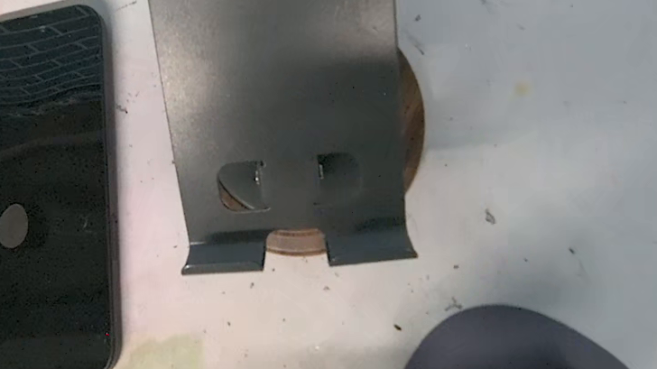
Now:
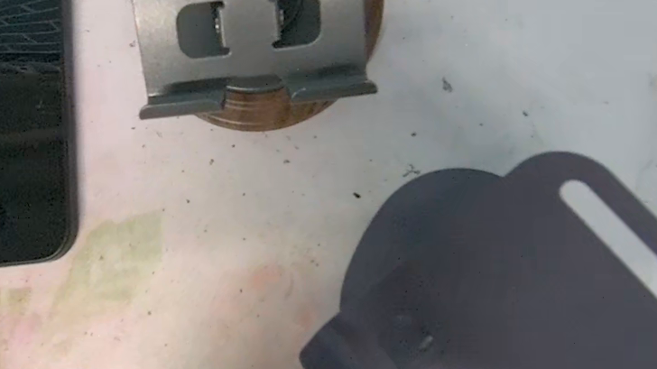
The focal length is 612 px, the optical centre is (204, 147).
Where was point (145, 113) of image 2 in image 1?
[188, 264]
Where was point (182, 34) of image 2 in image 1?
[223, 188]
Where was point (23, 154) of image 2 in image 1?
[68, 272]
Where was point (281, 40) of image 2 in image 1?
[321, 198]
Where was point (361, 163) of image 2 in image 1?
[402, 295]
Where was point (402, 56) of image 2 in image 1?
[444, 184]
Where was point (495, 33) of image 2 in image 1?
[541, 165]
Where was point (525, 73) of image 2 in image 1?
[572, 208]
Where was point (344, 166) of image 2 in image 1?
[385, 297]
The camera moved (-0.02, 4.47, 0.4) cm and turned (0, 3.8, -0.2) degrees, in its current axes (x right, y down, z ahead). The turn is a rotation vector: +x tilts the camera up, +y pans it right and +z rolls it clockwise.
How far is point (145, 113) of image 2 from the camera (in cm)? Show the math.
Same point in image 1: (188, 264)
Lens distortion: small, but non-square pixels can throw off triangulation
Depth by eye ≈ 18.2 cm
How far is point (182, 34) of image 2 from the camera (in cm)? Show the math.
Same point in image 1: (223, 188)
Lens distortion: small, but non-square pixels can throw off triangulation
Depth by eye ≈ 18.8 cm
